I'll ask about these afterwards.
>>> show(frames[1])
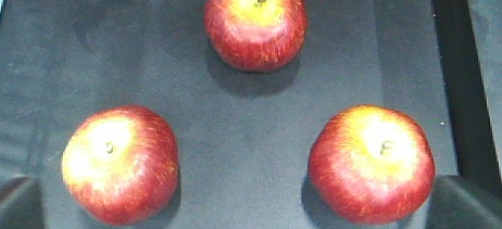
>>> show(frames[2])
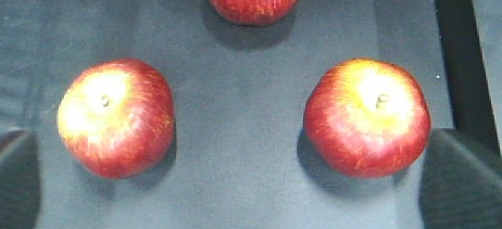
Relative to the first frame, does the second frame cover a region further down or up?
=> down
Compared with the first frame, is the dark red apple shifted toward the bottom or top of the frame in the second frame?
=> top
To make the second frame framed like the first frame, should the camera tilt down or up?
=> up
